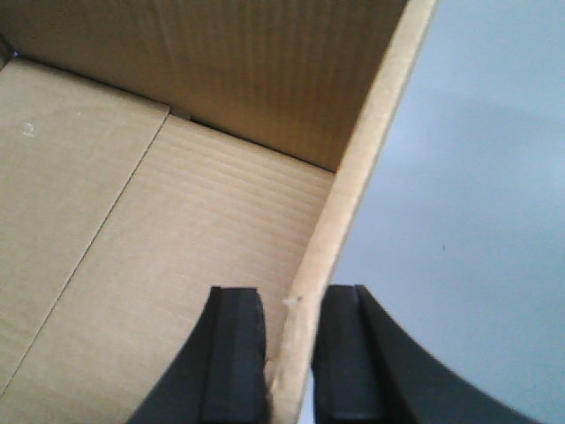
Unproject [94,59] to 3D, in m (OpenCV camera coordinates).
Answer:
(-0.132, -0.097, 0.312)

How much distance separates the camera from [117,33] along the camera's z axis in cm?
26.9

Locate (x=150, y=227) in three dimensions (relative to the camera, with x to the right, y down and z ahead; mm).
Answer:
(-90, 21, 300)

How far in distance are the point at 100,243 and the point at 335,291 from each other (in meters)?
0.239

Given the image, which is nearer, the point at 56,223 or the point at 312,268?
the point at 312,268

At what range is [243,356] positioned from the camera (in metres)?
0.080

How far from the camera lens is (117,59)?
0.984 feet

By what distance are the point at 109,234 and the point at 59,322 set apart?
62 millimetres

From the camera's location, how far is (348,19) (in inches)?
6.84

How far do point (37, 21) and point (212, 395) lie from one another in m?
0.309

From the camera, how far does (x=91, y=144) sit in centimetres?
32.8

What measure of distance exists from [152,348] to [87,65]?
0.678 ft

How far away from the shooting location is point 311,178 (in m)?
0.317

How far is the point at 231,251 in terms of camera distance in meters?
0.293

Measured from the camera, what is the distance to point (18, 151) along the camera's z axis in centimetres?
32.6

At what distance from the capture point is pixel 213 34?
9.24 inches

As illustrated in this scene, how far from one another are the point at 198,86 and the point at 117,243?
4.68 inches

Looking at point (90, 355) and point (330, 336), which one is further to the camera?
point (90, 355)

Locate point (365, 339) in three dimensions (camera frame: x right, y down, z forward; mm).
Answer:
(17, 29, 88)

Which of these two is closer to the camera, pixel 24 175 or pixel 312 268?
pixel 312 268

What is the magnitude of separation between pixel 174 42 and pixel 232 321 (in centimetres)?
21.0
